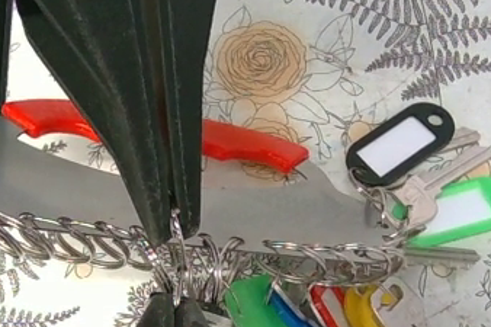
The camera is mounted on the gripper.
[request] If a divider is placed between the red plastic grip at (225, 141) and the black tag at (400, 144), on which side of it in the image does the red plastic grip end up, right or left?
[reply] left
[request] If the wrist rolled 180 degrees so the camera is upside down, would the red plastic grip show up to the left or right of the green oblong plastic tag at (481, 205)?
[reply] right
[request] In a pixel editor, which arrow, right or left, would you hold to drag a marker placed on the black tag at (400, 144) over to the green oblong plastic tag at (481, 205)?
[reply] right
